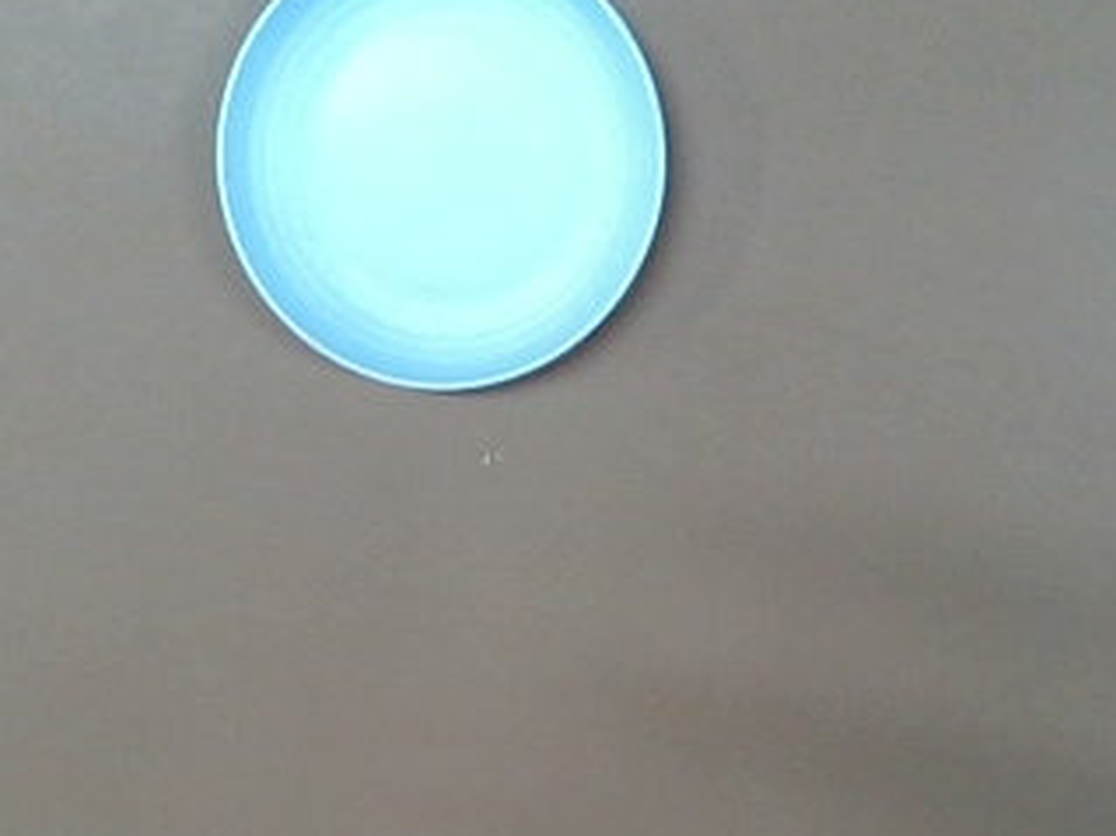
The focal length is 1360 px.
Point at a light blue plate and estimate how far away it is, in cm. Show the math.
Position in the image: (442, 120)
Edge pixels: (218, 157), (662, 157)
Apparent span = 662 - 218 = 444 px
Actual span ≈ 19.8 cm
Depth = focal length · actual span / apparent span = 1360 · 19.8 / 444 = 60.6 cm
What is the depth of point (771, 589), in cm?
65.2
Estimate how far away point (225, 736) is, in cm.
68.8
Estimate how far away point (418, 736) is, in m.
0.681
